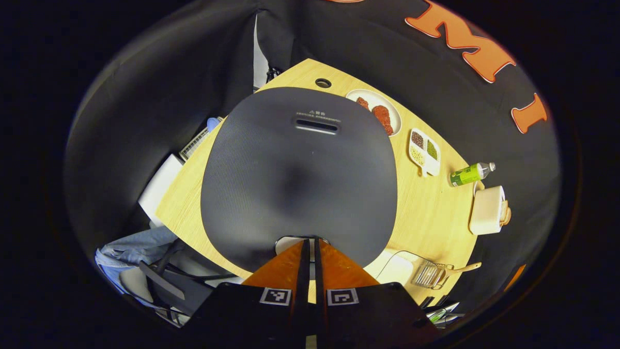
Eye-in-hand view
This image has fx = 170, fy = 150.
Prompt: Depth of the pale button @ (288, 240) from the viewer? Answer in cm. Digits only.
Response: 15.0

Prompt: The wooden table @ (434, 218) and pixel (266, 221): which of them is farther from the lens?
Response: wooden table @ (434, 218)

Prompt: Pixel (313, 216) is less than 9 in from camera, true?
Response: yes

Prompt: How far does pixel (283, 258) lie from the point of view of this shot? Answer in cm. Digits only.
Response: 11.2

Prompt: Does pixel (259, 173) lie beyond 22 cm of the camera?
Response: no

